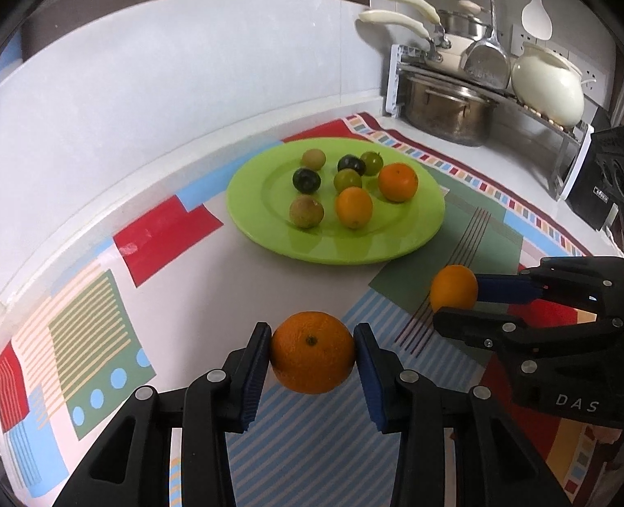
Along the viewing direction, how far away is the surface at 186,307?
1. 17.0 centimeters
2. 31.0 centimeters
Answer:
1
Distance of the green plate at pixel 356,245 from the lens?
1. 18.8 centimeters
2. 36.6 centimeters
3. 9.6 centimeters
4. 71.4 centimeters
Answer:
1
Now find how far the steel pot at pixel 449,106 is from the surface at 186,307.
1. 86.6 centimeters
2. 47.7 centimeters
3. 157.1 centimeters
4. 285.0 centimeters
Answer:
2
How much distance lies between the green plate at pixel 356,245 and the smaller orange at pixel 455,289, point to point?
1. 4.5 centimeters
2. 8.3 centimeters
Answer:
2
